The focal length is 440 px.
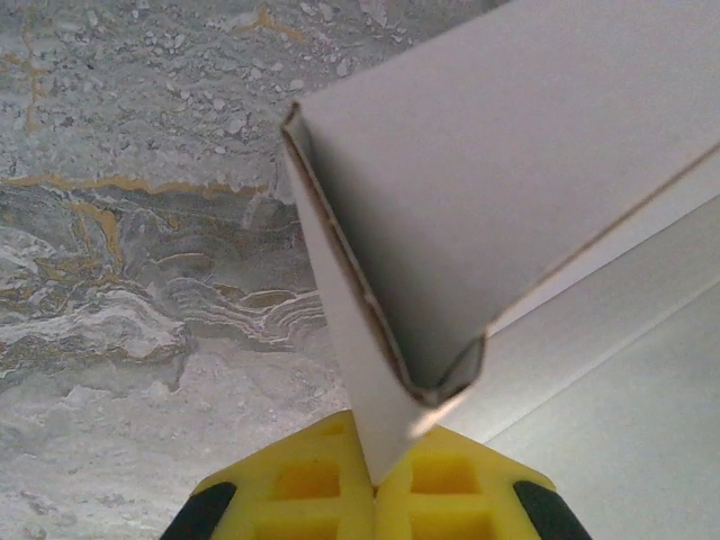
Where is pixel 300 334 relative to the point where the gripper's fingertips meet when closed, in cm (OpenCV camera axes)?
(-2.4, -1.3, 5.9)

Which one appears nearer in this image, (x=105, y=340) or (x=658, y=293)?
(x=105, y=340)

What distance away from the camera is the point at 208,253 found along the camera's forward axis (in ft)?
0.457

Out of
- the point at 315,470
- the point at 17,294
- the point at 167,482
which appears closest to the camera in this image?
the point at 315,470

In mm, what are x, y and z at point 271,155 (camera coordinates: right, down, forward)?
(-30, -36, 139)

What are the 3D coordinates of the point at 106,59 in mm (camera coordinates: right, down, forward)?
(-73, -59, 123)

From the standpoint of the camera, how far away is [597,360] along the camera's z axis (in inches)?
6.41

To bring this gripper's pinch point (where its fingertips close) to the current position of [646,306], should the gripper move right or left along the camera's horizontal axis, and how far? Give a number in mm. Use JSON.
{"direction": "right", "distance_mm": 105}

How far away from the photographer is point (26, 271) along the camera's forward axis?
12.7cm

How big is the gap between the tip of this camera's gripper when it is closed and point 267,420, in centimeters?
7.3

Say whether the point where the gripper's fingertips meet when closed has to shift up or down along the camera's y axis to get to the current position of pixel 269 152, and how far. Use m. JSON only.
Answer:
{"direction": "up", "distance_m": 0.072}

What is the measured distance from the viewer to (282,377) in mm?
153

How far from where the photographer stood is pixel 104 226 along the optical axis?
13.0 cm

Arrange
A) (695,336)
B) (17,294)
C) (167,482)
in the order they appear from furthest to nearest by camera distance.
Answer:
(695,336)
(167,482)
(17,294)

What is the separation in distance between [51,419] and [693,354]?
0.760ft

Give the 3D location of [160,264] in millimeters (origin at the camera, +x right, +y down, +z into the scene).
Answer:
(-64, -2, 136)

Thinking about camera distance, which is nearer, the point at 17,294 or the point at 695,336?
the point at 17,294

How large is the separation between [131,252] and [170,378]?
43 millimetres

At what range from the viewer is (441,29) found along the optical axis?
0.146 meters

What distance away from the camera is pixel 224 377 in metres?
0.148

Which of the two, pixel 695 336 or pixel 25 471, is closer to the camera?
pixel 25 471

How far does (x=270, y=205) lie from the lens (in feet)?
0.465

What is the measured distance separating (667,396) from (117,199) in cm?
20.8

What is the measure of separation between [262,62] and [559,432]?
0.164 meters

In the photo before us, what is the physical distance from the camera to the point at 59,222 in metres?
0.127

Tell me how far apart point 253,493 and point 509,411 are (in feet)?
0.402

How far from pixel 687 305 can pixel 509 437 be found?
8.8 cm
